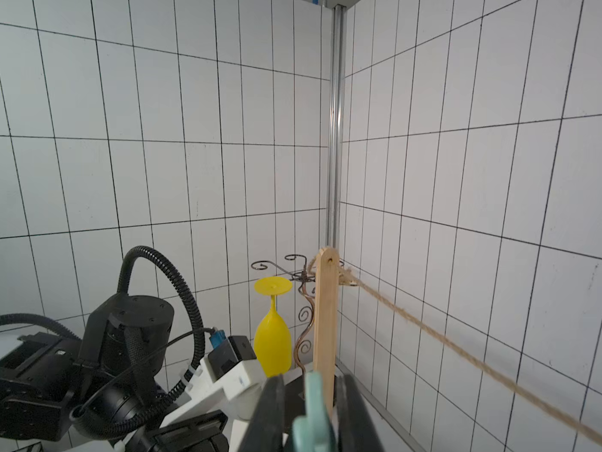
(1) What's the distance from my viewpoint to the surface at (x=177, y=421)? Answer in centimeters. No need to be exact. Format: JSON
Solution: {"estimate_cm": 26}
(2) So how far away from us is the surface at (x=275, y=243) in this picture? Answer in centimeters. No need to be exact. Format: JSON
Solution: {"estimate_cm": 80}
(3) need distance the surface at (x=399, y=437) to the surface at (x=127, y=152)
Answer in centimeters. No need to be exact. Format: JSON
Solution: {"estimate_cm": 82}
